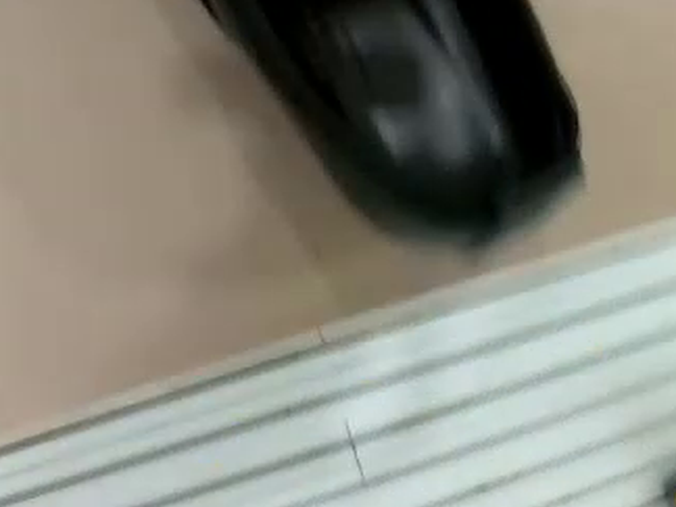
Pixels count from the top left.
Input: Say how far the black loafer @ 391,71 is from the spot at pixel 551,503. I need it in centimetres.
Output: Best guess: 37.7 cm.
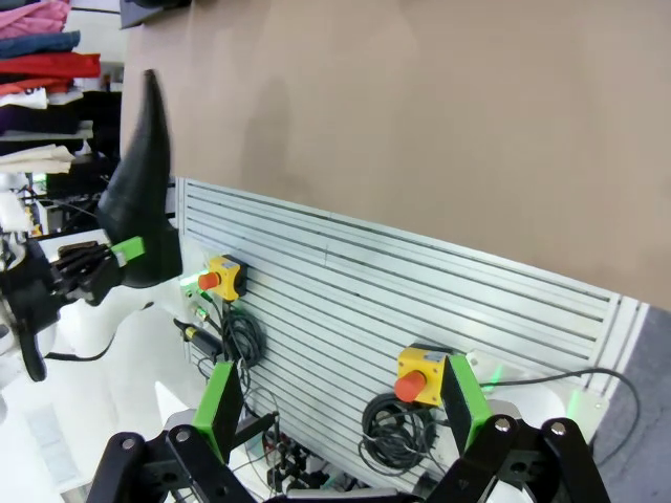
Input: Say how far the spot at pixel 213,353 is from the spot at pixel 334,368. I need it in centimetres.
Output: Best guess: 39.0 cm.
